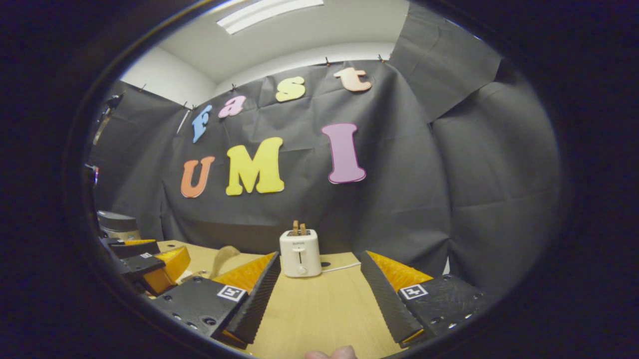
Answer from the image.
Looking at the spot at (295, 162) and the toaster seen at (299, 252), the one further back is the spot at (295, 162).
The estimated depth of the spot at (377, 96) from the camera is 63.6 cm.
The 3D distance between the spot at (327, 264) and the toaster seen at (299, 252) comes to 19.5 cm.
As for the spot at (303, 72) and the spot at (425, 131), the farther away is the spot at (303, 72).
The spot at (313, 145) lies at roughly 70.7 cm from the camera.
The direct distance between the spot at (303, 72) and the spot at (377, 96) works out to 56.1 cm.
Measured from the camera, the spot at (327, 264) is 59.2 cm away.
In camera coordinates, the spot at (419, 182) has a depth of 57.5 cm.
